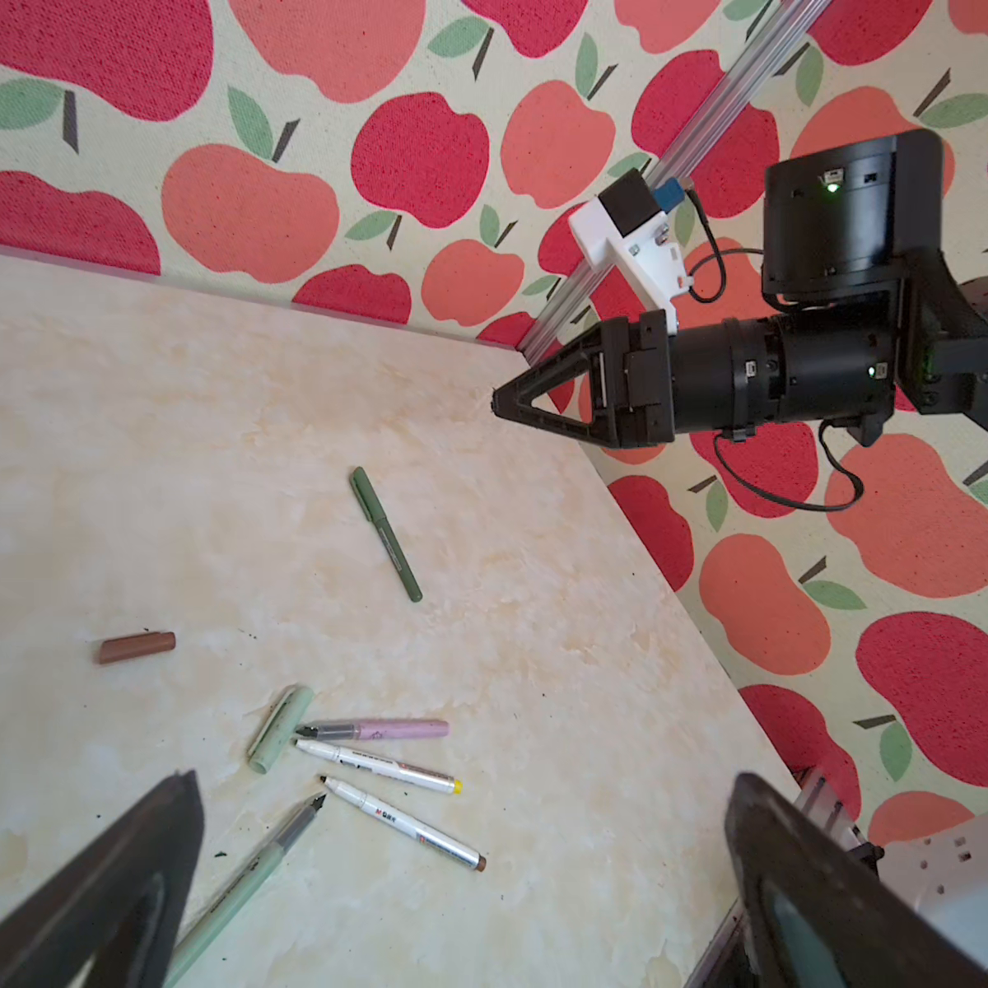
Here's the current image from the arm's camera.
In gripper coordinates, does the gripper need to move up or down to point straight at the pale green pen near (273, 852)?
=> down
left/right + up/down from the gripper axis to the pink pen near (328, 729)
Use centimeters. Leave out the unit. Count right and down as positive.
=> [-8.9, 22.7]
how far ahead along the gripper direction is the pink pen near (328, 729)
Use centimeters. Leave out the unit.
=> 21.2
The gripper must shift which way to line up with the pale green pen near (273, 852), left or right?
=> left
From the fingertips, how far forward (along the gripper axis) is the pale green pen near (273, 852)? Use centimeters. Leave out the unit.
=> 13.7
